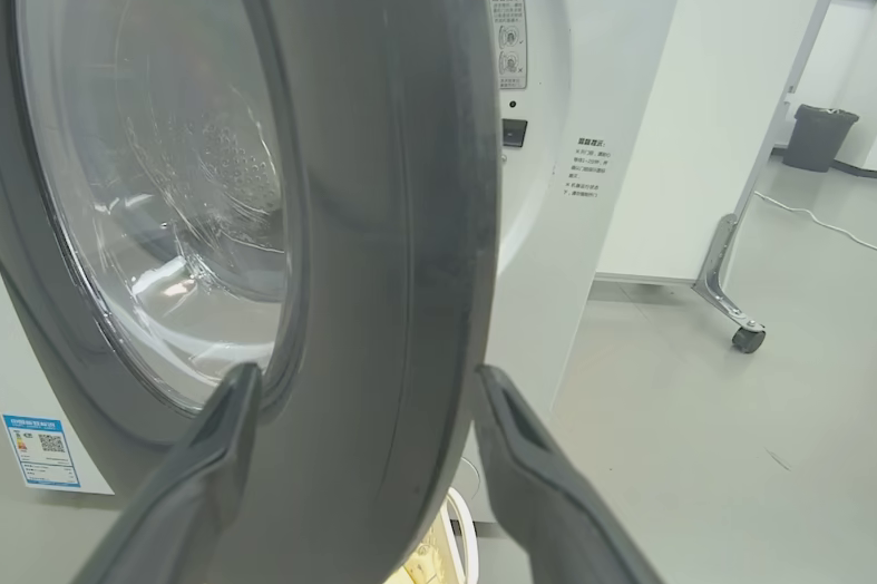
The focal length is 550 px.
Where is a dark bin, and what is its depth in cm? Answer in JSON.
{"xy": [816, 136], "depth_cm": 240.6}
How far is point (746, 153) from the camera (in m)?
1.088
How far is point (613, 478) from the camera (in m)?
0.759
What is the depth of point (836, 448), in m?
0.847
